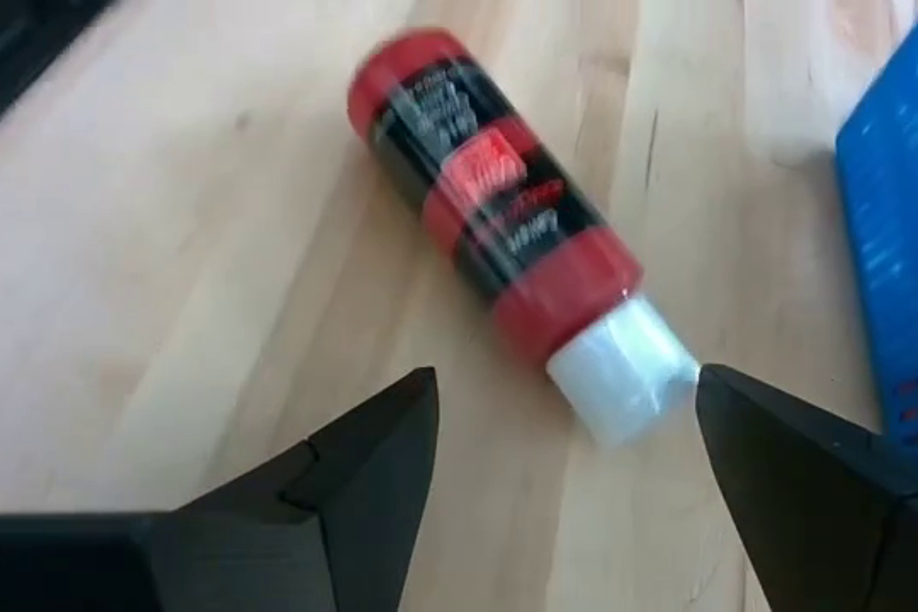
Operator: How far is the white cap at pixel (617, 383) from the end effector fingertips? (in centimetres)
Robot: approx 0.8 centimetres
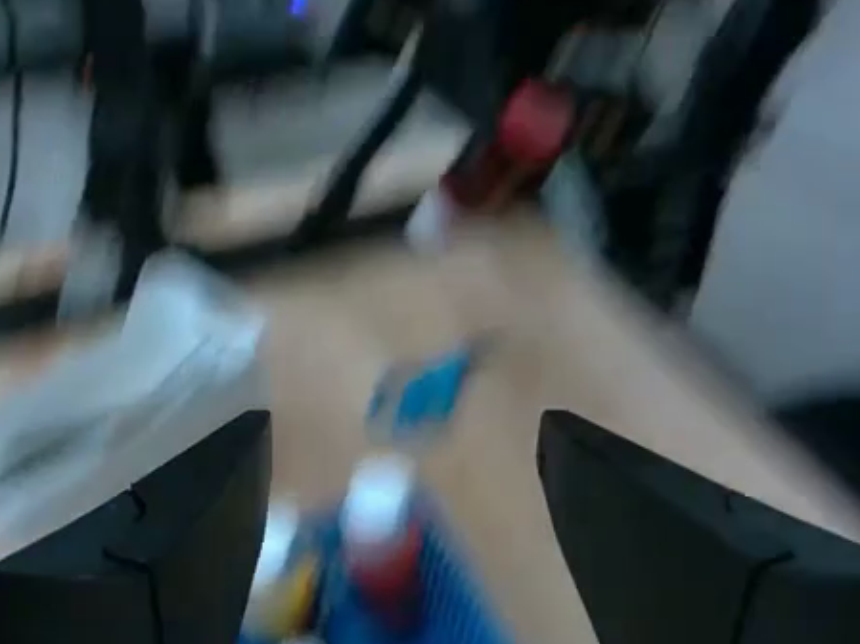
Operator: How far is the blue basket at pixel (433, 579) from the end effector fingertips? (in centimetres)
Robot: approx 21.6 centimetres
